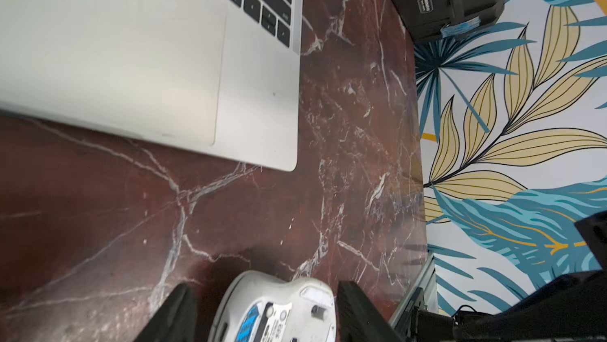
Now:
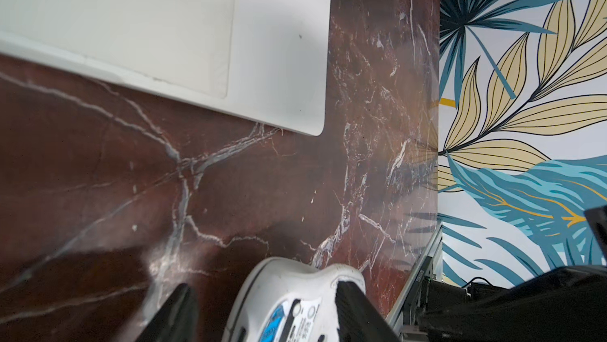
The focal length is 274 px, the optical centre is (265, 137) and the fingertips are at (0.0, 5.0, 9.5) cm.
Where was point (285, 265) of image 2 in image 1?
[261, 276]
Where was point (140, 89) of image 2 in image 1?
[152, 141]
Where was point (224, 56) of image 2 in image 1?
[213, 114]
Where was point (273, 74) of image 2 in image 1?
[251, 124]
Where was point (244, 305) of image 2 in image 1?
[226, 305]
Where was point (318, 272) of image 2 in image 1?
[289, 282]
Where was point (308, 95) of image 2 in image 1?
[282, 139]
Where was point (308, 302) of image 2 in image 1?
[280, 306]
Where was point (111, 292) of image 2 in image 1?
[127, 289]
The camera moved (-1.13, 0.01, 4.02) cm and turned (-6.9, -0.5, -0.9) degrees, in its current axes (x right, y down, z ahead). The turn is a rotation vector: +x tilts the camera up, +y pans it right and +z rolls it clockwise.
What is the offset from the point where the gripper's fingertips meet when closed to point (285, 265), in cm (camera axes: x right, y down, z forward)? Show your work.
In image 1: (261, 276)
Lens distortion: small, but non-square pixels can throw off triangulation
Estimated depth ≈ 12.9 cm
Right of the camera ≈ 1.0 cm
Down from the camera ≈ 5.6 cm
Offset = (right, down, depth) - fingertips = (1.0, 5.6, 12.9) - (0.0, 5.0, 9.5) = (1.0, 0.6, 3.4) cm
Would the fingertips close on that exact spot? no
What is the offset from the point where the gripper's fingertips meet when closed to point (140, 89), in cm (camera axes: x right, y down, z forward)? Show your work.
In image 1: (152, 141)
Lens distortion: small, but non-square pixels can throw off triangulation
Estimated depth ≈ 9.0 cm
Right of the camera = (x - centre x) · depth / focal length = (140 - 265) · 9.0 / 274 = -4.1 cm
Down from the camera = (y - centre y) · depth / focal length = (89 - 137) · 9.0 / 274 = -1.6 cm
Offset = (right, down, depth) - fingertips = (-4.1, -1.6, 9.0) - (0.0, 5.0, 9.5) = (-4.1, -6.6, -0.5) cm
Would the fingertips close on that exact spot? no
